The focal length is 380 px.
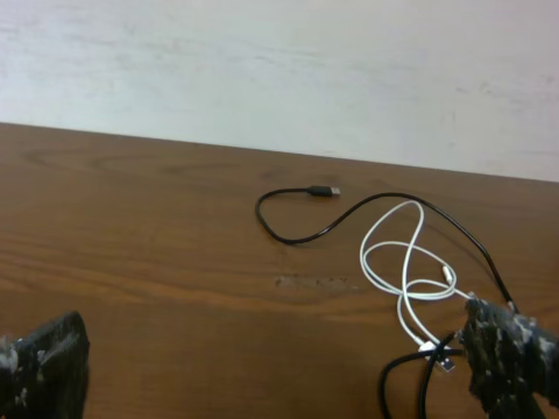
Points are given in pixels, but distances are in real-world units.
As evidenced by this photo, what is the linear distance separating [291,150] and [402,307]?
0.321m

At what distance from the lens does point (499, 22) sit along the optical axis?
1.638 ft

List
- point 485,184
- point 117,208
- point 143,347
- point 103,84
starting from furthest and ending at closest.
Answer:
point 485,184 > point 103,84 > point 117,208 > point 143,347

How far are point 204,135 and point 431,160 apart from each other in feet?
1.169

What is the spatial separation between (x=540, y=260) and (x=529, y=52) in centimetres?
28.3

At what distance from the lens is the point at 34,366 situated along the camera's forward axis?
0.073 meters

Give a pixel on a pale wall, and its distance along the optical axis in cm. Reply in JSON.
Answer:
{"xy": [245, 70], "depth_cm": 53.4}

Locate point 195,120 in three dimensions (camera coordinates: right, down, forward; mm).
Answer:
(-129, -136, 571)

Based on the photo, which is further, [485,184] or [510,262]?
[485,184]

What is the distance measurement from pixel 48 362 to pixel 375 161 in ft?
1.877

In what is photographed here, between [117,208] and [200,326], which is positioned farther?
[117,208]

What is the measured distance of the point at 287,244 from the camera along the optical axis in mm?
402

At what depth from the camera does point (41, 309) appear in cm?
29.0

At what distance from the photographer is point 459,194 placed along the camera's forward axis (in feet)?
1.809

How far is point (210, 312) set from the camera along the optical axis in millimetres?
311

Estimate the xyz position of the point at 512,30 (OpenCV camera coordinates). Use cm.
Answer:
(30.7, -23.6, 50.4)

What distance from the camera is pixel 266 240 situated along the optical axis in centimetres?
40.5

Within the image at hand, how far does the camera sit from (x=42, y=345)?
3.02 inches

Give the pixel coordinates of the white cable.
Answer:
[407, 274]
